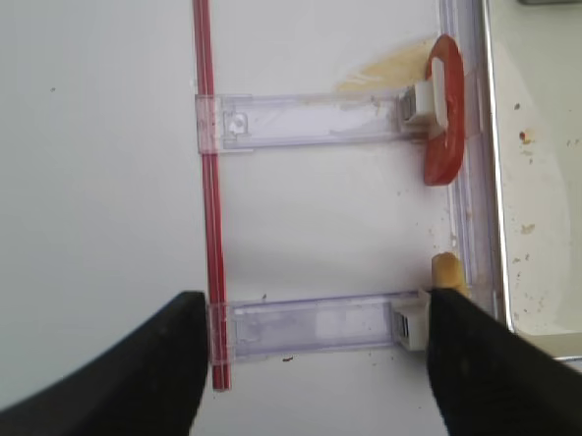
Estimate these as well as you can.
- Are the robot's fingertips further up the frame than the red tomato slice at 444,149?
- No.
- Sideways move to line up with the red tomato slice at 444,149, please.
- My estimate is 7.6 centimetres to the right.
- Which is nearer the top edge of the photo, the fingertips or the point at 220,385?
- The fingertips are closer to the top edge than the point at 220,385.
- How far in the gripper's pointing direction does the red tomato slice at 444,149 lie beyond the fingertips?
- The red tomato slice at 444,149 is 17.3 centimetres ahead.
